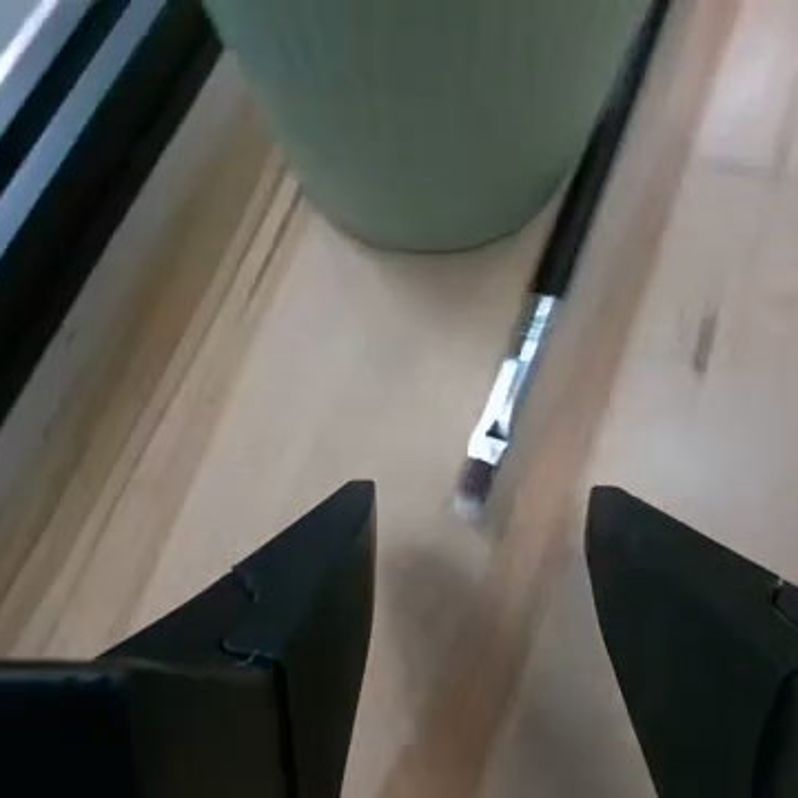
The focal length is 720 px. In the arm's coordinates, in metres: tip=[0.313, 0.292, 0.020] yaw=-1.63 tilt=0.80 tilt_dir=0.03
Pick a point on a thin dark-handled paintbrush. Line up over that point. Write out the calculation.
Thin dark-handled paintbrush: pixel (530, 351)
Where the gripper would land: (485, 533)
Gap right in the picture ≈ 0.009 m
Gap up in the picture ≈ 0.031 m
Picture right, in the arm's axes = (cos(yaw), sin(yaw)) = (cos(-1.63), sin(-1.63)) = (-0.059, -0.998)
Picture up, in the arm's axes = (-sin(yaw), cos(yaw)) = (0.998, -0.059)
Move = gap right · picture right + gap up · picture up = 0.009 · (-0.059, -0.998) + 0.031 · (0.998, -0.059) = (0.030, -0.011) m
Target = tip + move = (0.313, 0.292) + (0.030, -0.011) = (0.343, 0.281) m
Length of the move = √(0.030² + (-0.011)²) = 0.032 m
Lined up before the move (within 0.02 m)? 0.032 ≥ 0.02, so no
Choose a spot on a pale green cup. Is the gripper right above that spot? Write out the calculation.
Pale green cup: pixel (437, 111)
Where the gripper would land: (485, 533)
Gap right in the picture ≈ -0.004 m
Gap up in the picture ≈ 0.043 m
Picture right, in the arm's axes = (cos(yaw), sin(yaw)) = (cos(-1.63), sin(-1.63)) = (-0.059, -0.998)
Picture up, in the arm's axes = (-sin(yaw), cos(yaw)) = (0.998, -0.059)
Move = gap right · picture right + gap up · picture up = -0.004 · (-0.059, -0.998) + 0.043 · (0.998, -0.059) = (0.043, 0.001) m
Target = tip + move = (0.313, 0.292) + (0.043, 0.001) = (0.356, 0.293) m
Length of the move = √(0.043² + 0.001²) = 0.043 m
Lined up (within 0.02 m)? 0.043 ≥ 0.02, so no
